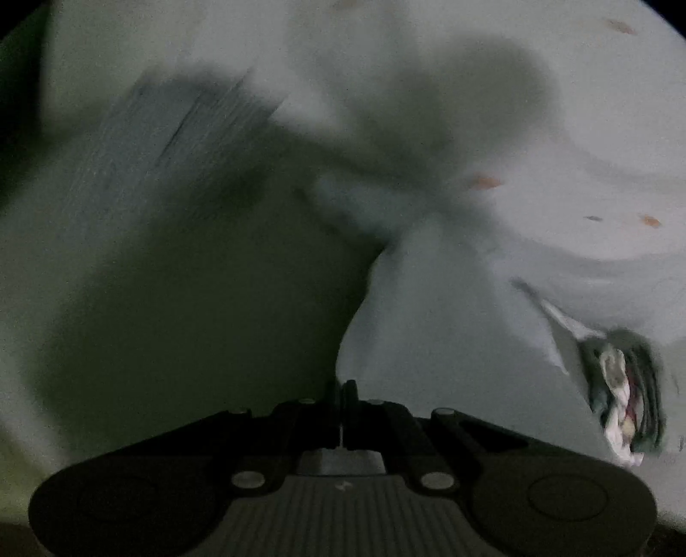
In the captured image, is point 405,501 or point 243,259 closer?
point 405,501

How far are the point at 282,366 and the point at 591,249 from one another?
0.630 metres

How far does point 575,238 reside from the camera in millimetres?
523

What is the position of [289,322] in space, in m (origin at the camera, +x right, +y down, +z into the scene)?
(-0.072, 0.021, 0.338)

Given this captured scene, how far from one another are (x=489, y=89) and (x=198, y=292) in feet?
1.798

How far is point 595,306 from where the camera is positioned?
61.7 centimetres

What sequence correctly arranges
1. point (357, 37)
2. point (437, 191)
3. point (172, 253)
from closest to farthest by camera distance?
point (172, 253), point (357, 37), point (437, 191)

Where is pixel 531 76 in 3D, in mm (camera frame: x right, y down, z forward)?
(304, -392, 376)

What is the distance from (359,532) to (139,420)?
0.243m

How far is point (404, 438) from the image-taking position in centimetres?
7.6

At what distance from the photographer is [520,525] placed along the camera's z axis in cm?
4.1

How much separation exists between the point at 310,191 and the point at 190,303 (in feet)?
0.965

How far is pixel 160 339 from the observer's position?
24.8 centimetres

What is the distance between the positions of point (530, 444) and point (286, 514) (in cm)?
6.3

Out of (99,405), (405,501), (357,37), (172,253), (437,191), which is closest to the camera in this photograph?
(405,501)

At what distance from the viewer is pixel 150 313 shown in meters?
0.255

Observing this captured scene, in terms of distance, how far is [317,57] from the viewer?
479mm

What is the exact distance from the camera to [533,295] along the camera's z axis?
0.682m

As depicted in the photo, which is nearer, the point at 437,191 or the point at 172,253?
the point at 172,253

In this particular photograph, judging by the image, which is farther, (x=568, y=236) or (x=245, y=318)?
(x=568, y=236)

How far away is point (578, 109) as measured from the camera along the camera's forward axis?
37.3 cm

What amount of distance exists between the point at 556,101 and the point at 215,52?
0.708 meters

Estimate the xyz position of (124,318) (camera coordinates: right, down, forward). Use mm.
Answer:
(-216, 14, 237)
